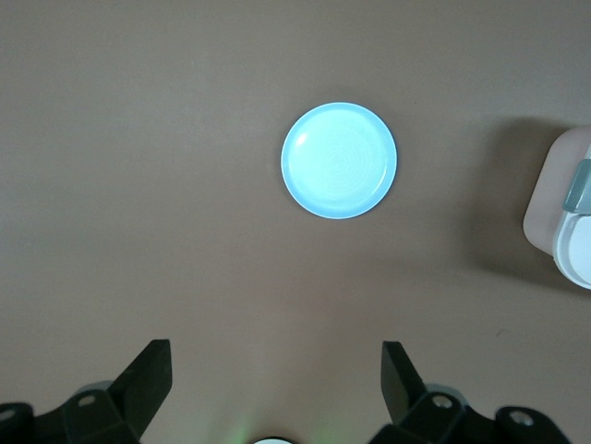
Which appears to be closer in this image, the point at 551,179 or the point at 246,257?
the point at 551,179

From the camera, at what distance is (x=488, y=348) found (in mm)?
632

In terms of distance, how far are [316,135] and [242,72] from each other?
0.522ft

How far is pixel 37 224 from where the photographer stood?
0.668 m

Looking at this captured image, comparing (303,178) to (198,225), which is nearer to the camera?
(303,178)

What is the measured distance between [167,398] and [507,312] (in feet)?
2.174

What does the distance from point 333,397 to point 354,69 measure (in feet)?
1.919

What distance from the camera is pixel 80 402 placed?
103 millimetres

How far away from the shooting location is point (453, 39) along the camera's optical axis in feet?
1.791

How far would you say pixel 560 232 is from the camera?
1.448ft

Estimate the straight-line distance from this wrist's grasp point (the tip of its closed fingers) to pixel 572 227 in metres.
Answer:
0.443

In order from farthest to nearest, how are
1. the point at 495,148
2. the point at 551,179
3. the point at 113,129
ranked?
the point at 113,129 → the point at 495,148 → the point at 551,179

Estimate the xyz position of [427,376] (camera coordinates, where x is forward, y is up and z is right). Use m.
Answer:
(0.653, -0.275, 0.236)

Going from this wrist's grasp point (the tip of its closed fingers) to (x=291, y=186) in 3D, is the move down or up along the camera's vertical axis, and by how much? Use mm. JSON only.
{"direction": "up", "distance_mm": 128}

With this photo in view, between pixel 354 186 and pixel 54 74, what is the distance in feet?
1.807

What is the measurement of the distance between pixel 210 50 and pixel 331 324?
51.3 cm

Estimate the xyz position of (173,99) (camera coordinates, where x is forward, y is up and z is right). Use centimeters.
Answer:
(60.2, 21.4, -21.2)

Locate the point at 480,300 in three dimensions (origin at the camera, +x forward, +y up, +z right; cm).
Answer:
(61.7, -12.9, 31.6)

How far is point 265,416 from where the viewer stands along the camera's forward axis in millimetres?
700

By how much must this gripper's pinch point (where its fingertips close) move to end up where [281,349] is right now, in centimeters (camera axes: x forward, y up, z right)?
(50.5, -16.8, -2.2)

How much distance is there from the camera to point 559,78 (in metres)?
0.543

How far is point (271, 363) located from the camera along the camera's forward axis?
2.222ft

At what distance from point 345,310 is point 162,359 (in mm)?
528

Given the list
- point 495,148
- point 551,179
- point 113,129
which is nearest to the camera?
point 551,179

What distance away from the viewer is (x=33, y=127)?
63.3 cm

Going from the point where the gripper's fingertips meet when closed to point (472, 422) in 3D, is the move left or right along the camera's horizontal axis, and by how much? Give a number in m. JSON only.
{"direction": "right", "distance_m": 0.060}

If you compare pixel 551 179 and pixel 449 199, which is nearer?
pixel 551 179
